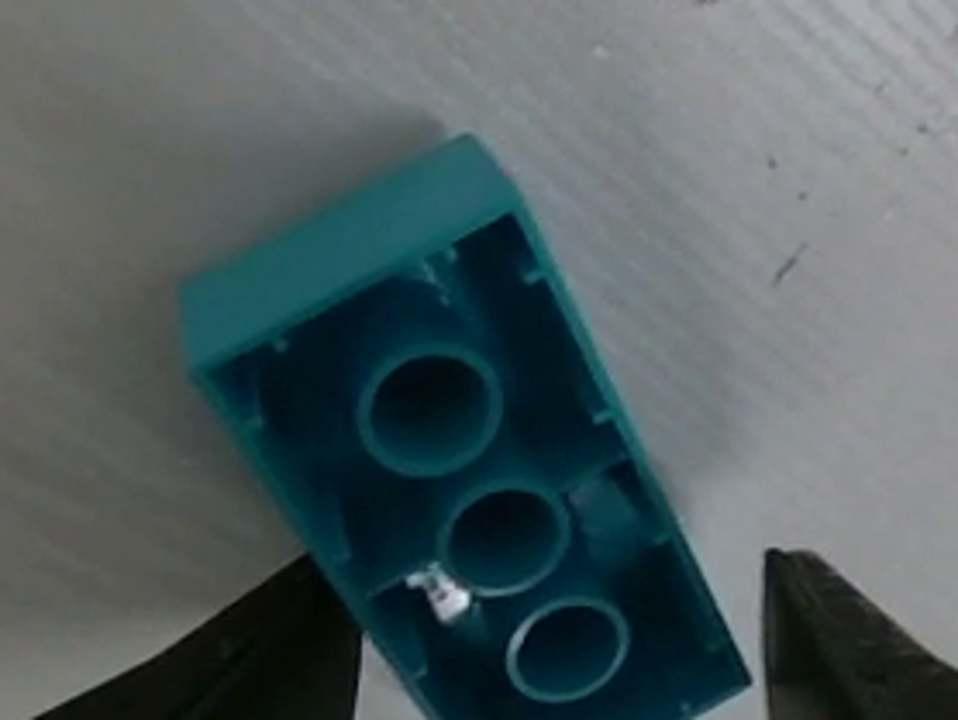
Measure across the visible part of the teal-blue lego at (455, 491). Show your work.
Physical size: about 3.1 cm
Edges: (321, 564), (618, 404)
Size in pixels = sqrt((618 - 321)^2 + (564 - 404)^2) = 337 px
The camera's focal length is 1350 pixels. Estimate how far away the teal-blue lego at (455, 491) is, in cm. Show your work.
Distance = focal length * physical size / size in pixels = 1350 * 3.1 / 337 = 12.4 cm
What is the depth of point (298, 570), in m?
0.132
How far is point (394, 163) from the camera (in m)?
0.130
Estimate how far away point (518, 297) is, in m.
0.124
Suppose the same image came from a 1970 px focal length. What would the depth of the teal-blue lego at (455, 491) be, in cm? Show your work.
Distance = focal length * physical size / size in pixels = 1970 * 3.1 / 337 = 18.1 cm
